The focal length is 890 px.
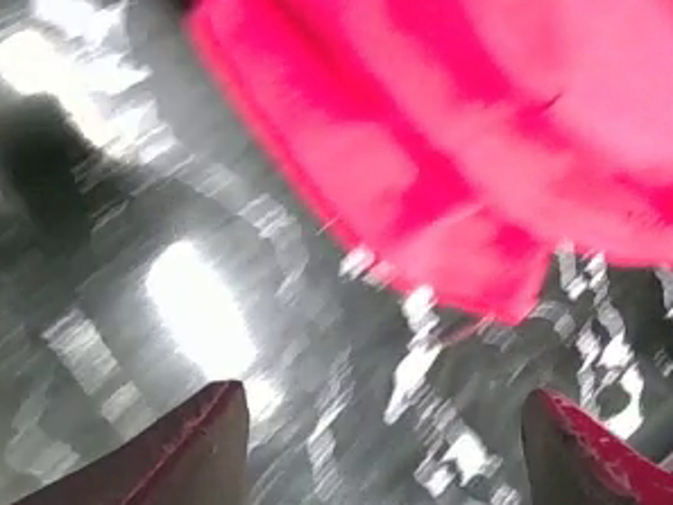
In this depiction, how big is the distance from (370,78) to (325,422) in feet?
0.335

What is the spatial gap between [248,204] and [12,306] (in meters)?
0.063

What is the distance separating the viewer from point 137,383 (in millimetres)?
232

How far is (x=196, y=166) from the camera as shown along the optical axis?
0.227 m

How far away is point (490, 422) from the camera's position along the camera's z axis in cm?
28.3

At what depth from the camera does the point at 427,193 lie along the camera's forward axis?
24.2 centimetres

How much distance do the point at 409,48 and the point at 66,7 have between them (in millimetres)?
79

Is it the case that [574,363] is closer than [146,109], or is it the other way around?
[146,109]

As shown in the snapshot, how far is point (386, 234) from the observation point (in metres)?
0.244

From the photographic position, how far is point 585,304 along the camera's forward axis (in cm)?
29.0

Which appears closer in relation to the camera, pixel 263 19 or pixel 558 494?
pixel 558 494

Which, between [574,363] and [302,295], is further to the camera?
[574,363]

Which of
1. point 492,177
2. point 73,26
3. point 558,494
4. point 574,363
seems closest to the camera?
point 558,494

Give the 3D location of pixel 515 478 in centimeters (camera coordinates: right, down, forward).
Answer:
(6.1, 7.7, 29.3)

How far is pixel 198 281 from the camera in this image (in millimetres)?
233

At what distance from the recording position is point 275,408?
0.250 metres

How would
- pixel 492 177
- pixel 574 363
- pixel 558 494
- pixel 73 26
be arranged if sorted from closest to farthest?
pixel 558 494, pixel 73 26, pixel 492 177, pixel 574 363

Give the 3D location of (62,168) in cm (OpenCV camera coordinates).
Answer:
(-6.4, -2.0, 21.4)

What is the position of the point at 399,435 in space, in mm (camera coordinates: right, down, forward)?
(20, 57, 269)

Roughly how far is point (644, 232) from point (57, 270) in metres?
0.171

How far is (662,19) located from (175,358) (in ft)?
0.514

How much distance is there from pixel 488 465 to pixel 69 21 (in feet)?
0.602

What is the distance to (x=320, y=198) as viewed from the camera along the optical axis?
0.780 feet
